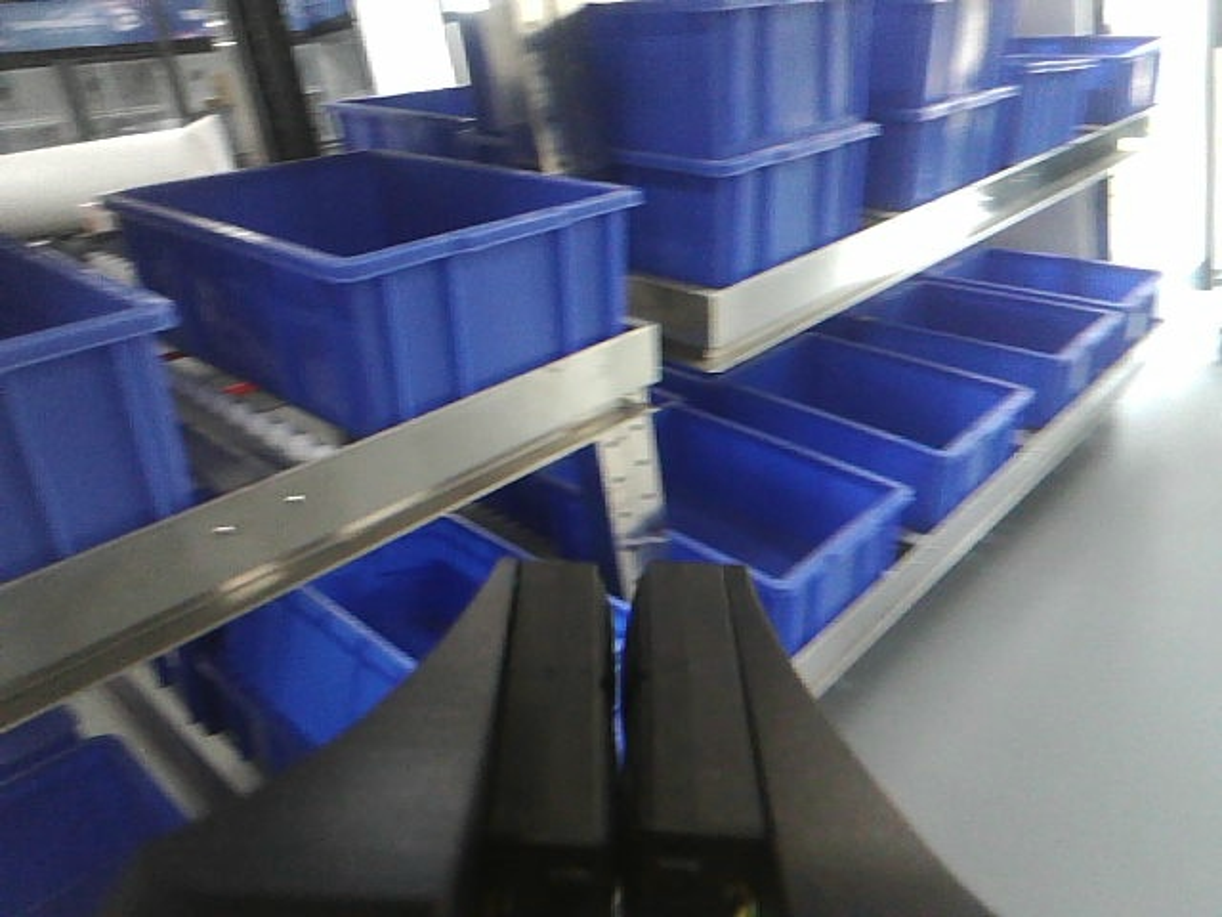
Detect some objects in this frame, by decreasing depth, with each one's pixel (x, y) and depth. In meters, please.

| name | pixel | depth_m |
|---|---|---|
| blue plastic bin | [1051, 350] | 2.200 |
| blue plastic bin | [1133, 293] | 2.191 |
| blue plastic bin | [942, 430] | 1.883 |
| blue plastic bin | [1049, 109] | 1.751 |
| blue plastic bin | [812, 532] | 1.598 |
| blue plastic bin | [923, 155] | 1.395 |
| blue plastic bin | [411, 591] | 1.371 |
| blue plastic bin | [925, 52] | 1.335 |
| blue plastic bin | [701, 222] | 1.136 |
| blue plastic bin | [690, 79] | 1.056 |
| blue plastic bin | [71, 824] | 1.014 |
| blue plastic bin | [291, 675] | 0.997 |
| blue plastic bin | [369, 293] | 0.785 |
| blue plastic bin | [92, 449] | 0.632 |
| metal shelving rack | [75, 623] | 0.594 |

